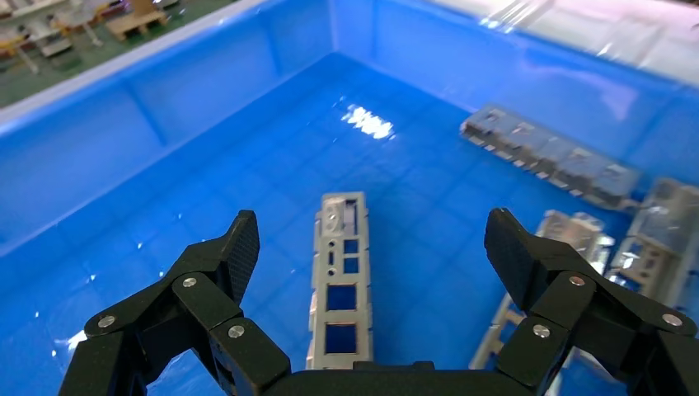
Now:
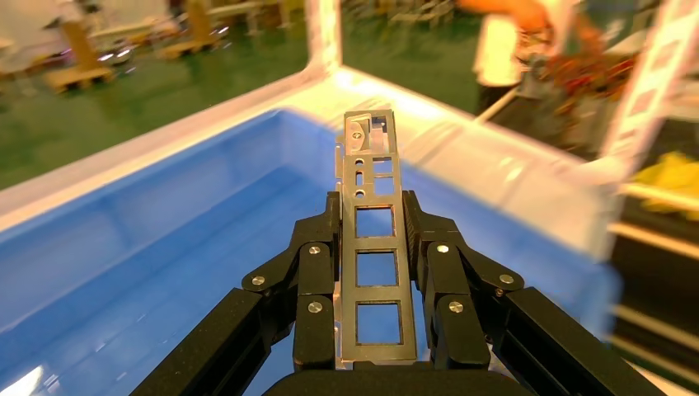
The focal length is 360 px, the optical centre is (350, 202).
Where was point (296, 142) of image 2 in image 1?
[346, 19]
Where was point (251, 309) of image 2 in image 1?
on the gripper
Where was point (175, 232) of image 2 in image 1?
[212, 129]
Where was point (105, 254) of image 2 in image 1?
[137, 151]
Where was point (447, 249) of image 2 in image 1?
on the gripper
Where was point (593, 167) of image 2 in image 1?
out of view
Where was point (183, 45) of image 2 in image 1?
out of view
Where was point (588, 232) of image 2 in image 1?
out of view
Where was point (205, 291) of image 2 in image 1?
[247, 189]
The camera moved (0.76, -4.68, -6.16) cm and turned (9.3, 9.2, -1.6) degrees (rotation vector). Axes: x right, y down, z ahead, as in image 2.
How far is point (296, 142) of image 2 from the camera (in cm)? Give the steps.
In image 1: (346, 19)
Lens distortion: small
Corrected for the turn = (346, 19) rotated by (-9.3, -9.2, 1.6) degrees = (294, 85)
Shift in y = 85 - 142 = -57 px
Pixels from centre = 85 - 202 = -117 px
Depth = (focal length * move down - pixels from centre * move ahead) / shift = (360 * (-4.68) - (-117) * (-6.16)) / (-57) = (-1684.8 - 720.72) / (-57) = -2405.52 / (-57) = 42.2 cm
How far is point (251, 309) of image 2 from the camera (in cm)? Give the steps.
In image 1: it moves with the camera, so can't triangulate
Estimated depth: about 9.5 cm
